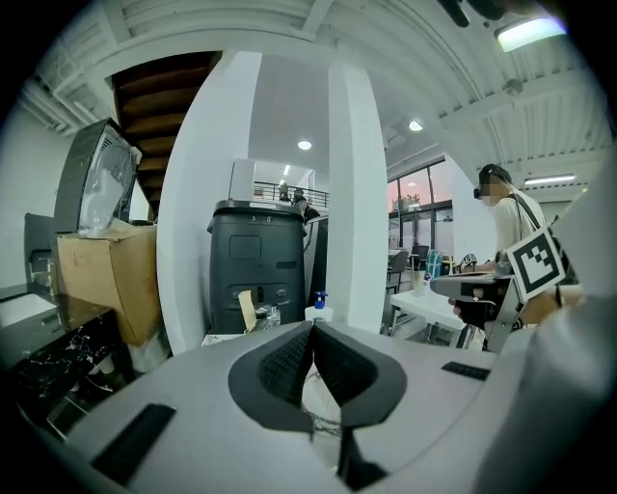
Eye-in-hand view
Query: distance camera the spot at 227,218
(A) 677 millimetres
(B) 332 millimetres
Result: A
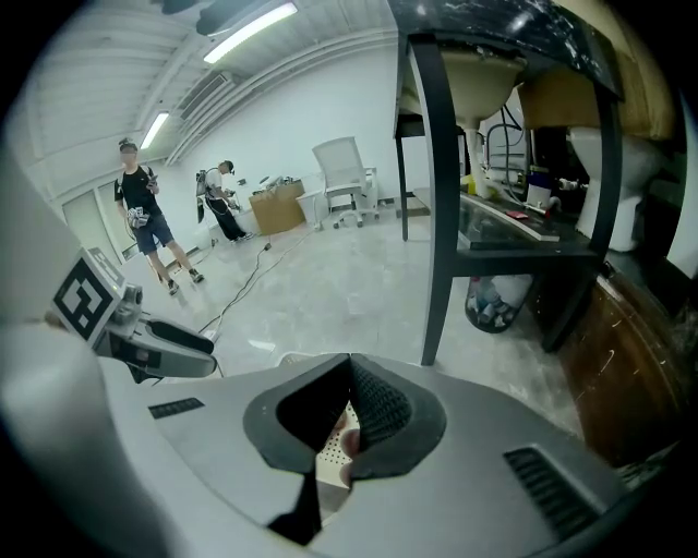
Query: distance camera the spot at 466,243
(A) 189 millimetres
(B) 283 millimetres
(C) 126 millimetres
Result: B
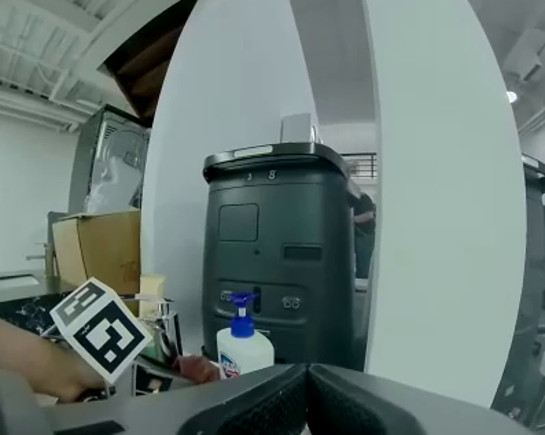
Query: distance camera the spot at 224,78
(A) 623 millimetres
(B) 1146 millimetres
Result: B
